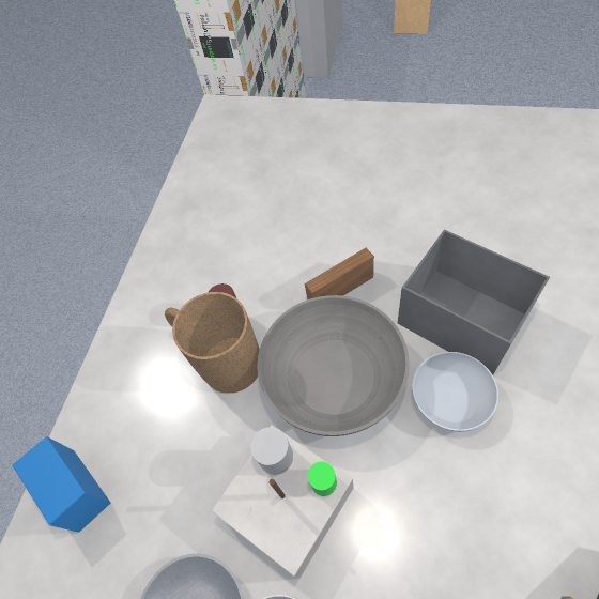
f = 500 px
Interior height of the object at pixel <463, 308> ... 84 mm
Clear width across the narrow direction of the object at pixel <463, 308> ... 94 mm
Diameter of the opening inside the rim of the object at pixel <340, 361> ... 164 mm
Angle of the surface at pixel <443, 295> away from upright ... 90 deg
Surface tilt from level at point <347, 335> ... 37 deg
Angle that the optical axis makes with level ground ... 58 deg
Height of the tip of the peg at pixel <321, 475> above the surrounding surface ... 32 mm
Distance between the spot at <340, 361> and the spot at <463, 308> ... 173 mm
